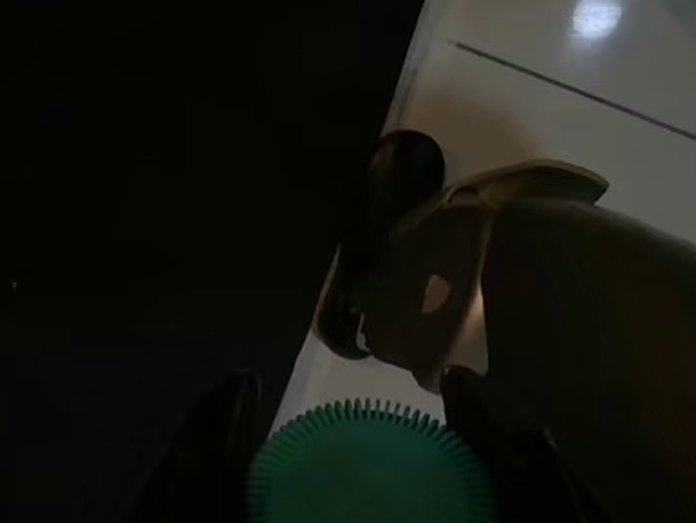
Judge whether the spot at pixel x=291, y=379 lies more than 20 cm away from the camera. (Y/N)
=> Y
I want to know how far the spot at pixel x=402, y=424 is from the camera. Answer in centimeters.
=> About 9 cm from the camera.
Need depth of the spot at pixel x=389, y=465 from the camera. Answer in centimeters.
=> Looks like 9 cm.
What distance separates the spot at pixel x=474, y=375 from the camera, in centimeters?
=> Looks like 11 cm.
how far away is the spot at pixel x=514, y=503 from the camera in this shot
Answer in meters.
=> The camera is 0.08 m from the spot at pixel x=514, y=503.
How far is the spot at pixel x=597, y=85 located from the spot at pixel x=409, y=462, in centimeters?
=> Roughly 57 cm in a straight line.
